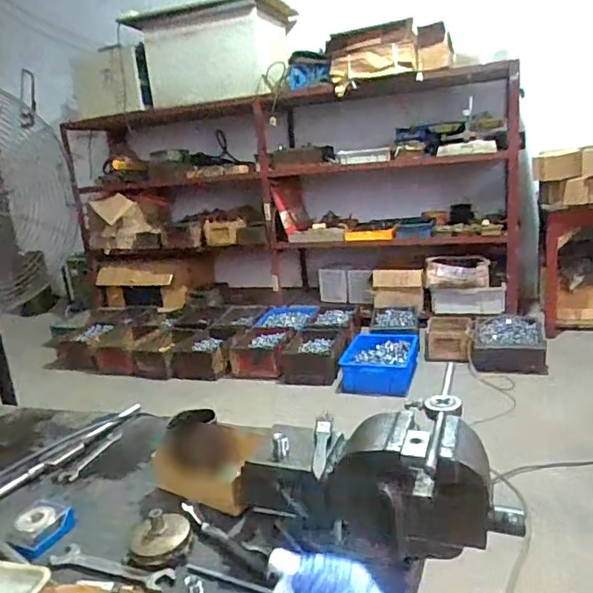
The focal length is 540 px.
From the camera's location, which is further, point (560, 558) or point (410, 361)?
point (410, 361)

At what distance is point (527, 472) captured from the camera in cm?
176.3

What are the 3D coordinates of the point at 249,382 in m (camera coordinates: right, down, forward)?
(-0.248, 0.453, 2.844)

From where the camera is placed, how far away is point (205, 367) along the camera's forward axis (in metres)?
2.84

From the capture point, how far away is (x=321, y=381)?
8.618 feet

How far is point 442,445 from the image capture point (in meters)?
0.60

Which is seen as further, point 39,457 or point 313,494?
point 39,457

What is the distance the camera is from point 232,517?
747 mm

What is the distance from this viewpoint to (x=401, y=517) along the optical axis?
0.64 metres

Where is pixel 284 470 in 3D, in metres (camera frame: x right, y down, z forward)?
(-0.014, 0.212, 0.653)

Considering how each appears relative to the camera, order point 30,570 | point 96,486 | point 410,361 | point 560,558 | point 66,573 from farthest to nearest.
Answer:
point 410,361 > point 560,558 > point 96,486 > point 66,573 > point 30,570

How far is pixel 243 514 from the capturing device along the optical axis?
0.74 metres

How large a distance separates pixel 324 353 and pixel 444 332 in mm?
641

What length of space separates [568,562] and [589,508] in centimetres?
23.5

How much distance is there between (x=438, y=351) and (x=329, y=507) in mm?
2184

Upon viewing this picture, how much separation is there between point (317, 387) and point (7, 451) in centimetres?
167.8

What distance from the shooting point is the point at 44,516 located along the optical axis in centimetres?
74.2

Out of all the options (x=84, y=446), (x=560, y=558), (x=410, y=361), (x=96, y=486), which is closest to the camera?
(x=96, y=486)

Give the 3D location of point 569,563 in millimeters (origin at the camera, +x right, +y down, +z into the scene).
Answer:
(734, 718, 1444)

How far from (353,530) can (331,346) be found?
2.17 meters

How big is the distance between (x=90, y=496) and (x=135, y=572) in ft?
0.69

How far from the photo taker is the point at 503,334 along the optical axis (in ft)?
8.90
